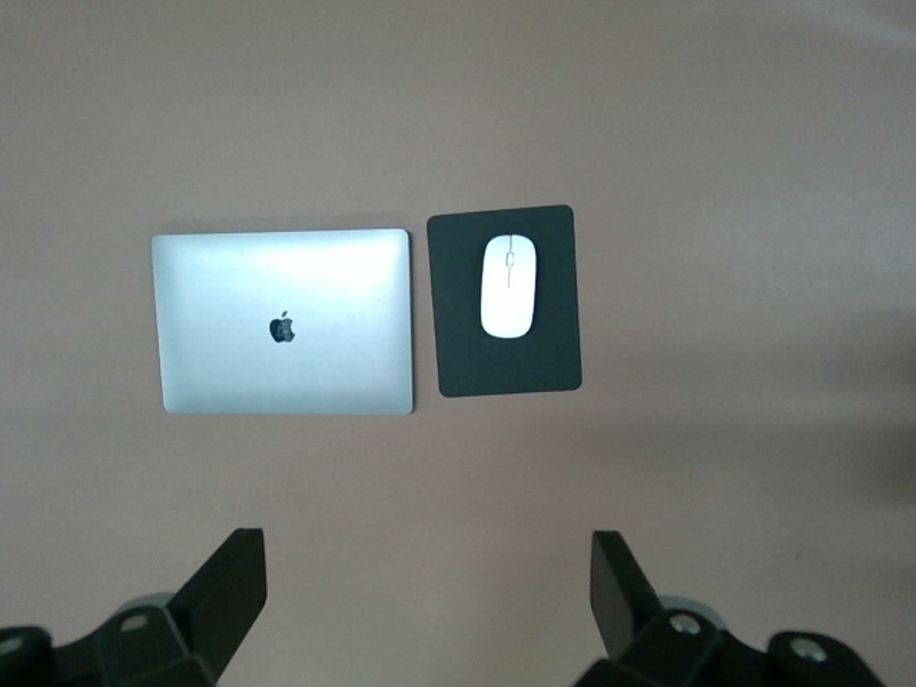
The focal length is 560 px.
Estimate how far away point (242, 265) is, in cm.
64.0
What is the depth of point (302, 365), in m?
0.649
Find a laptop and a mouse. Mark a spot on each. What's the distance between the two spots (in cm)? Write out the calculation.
Laptop: at (284, 322), depth ≈ 64.4 cm
Mouse: at (510, 256), depth ≈ 60.9 cm
Offset across the image ≈ 26.9 cm
Depth offset = 64.4 - 60.9 = 3.5 cm
Straight-line distance = √(offset across the image² + depth offset²) = √(26.9² + 3.5²) = 27.1 cm
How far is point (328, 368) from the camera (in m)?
0.647
